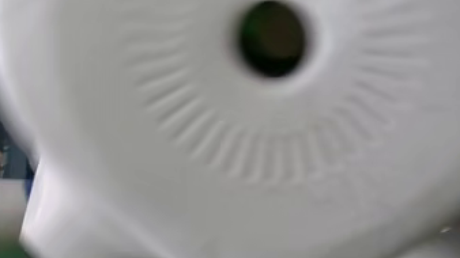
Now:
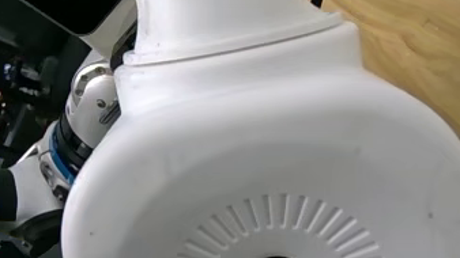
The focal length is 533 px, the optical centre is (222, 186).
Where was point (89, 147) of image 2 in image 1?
hidden
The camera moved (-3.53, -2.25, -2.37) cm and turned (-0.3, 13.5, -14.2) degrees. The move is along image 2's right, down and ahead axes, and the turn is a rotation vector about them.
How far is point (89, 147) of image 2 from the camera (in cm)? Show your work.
Match in image 1: hidden, so can't triangulate
Depth ~ 33.3 cm
